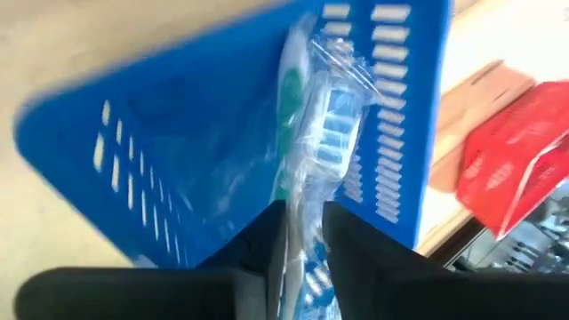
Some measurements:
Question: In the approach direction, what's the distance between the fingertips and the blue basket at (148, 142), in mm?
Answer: 13 mm

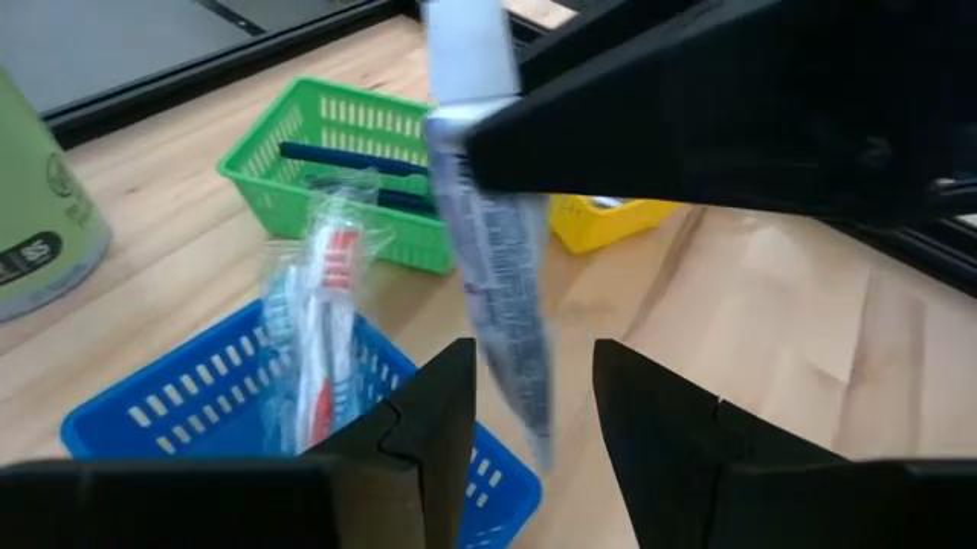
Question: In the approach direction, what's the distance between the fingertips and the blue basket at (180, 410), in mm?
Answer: 89 mm

